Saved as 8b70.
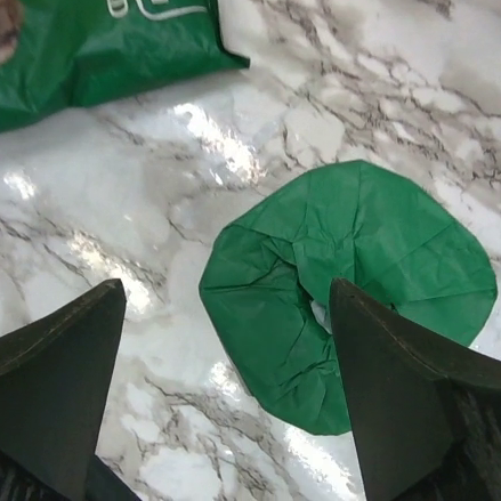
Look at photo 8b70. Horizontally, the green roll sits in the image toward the right.
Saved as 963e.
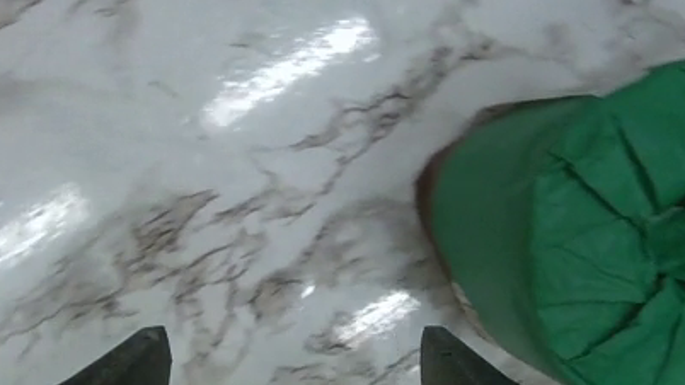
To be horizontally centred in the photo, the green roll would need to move left.
